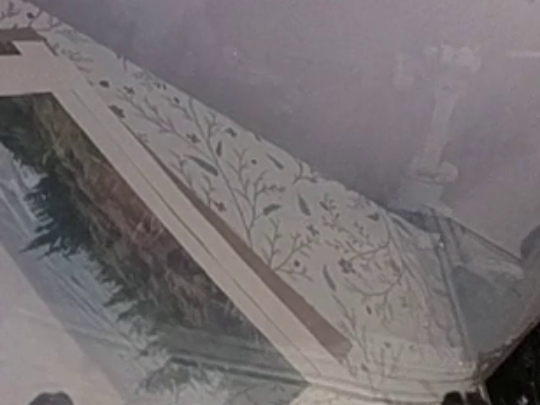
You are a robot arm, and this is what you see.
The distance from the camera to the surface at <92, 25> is 60.6 cm.
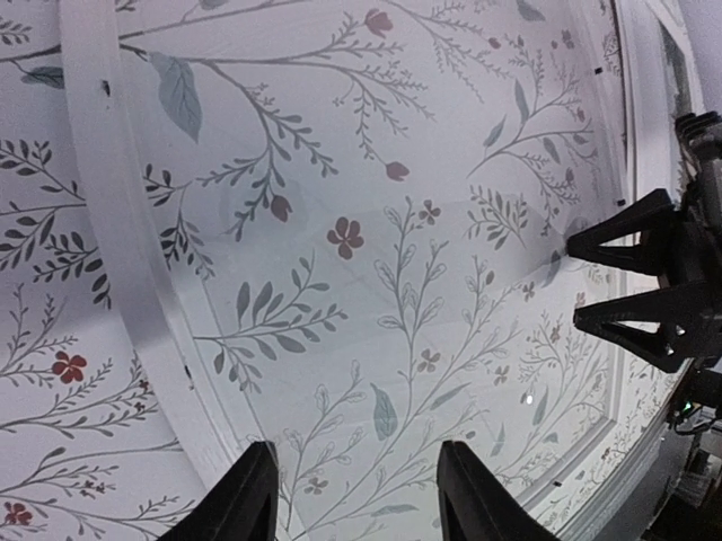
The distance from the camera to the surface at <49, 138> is 10.5 cm.
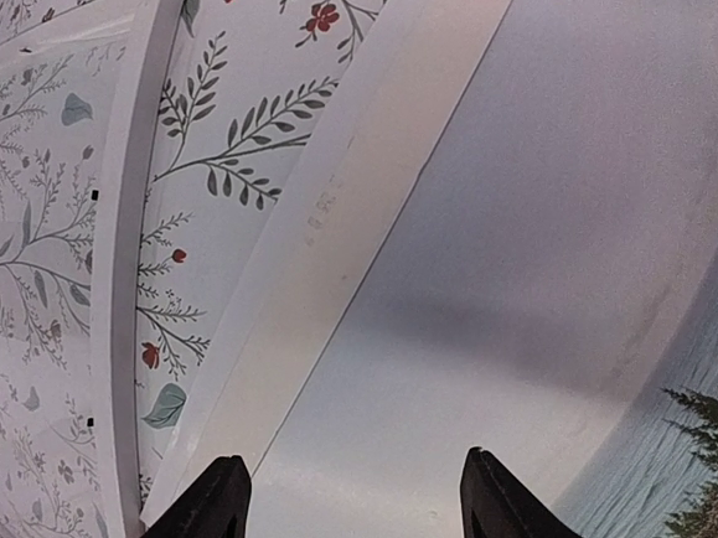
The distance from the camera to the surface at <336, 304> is 13.6 cm.
